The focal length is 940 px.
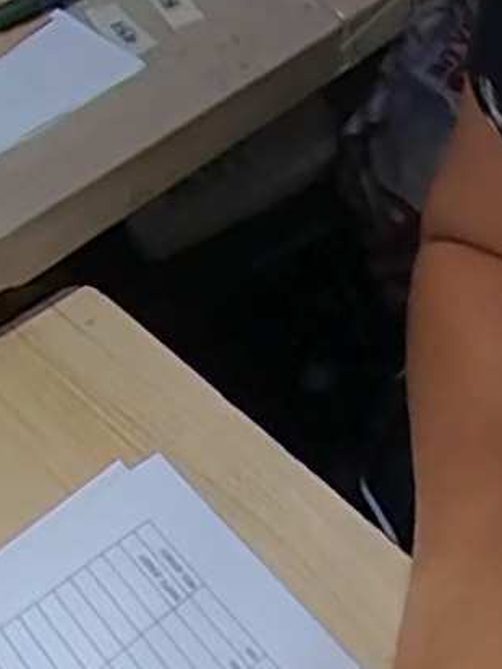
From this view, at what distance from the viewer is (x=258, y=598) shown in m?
0.352

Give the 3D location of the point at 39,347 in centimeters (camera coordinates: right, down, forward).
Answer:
(-9.4, 0.5, 42.9)

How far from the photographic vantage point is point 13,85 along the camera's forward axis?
1.564 feet

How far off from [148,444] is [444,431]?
0.133 meters

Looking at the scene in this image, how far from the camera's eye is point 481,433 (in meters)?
0.305

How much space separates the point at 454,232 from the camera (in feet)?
1.298

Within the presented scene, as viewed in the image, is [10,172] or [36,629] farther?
[10,172]

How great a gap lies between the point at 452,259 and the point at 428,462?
106 mm

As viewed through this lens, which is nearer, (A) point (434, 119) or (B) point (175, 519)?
(B) point (175, 519)

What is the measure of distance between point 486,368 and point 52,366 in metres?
0.194

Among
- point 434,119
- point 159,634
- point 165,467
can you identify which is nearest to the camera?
point 159,634

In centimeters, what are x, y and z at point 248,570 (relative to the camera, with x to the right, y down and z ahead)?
(0.0, 8.7, 35.8)

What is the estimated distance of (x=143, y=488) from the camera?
37.7cm

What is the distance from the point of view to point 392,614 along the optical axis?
349mm

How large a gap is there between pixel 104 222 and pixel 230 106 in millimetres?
84

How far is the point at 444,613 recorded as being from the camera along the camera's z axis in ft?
0.818

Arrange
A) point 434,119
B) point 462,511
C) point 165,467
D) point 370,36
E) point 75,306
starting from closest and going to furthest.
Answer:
point 462,511
point 165,467
point 75,306
point 370,36
point 434,119

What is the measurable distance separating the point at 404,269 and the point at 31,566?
1.588 feet

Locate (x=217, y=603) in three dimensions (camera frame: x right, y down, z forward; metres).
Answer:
(-0.011, 0.096, 0.351)

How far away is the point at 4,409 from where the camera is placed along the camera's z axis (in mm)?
415

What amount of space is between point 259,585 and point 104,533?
62mm

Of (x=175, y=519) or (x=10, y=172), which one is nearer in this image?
(x=175, y=519)

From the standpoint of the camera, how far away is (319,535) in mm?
368
